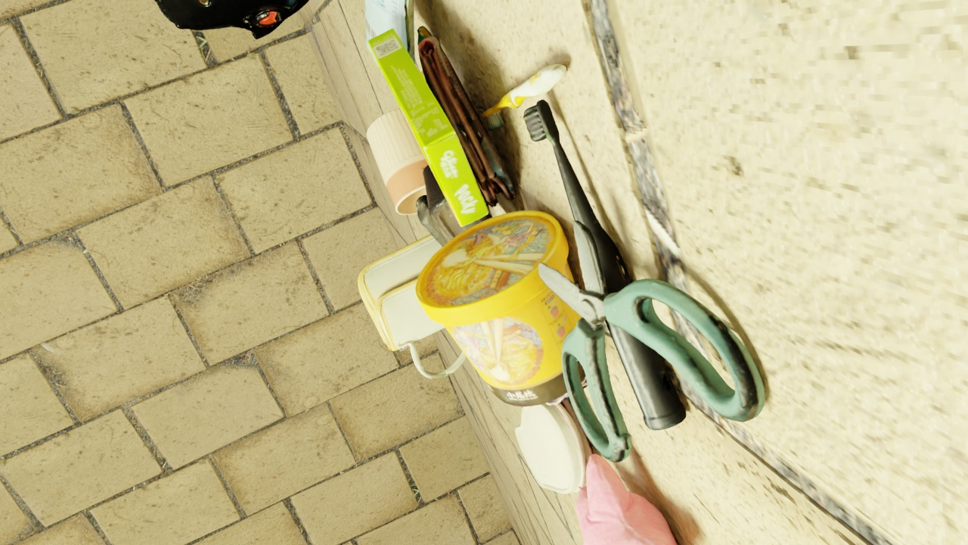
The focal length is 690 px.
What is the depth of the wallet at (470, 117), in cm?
56.6
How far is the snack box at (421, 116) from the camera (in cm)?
53.9
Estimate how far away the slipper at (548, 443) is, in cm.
78.6
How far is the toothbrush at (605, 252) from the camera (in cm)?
42.5
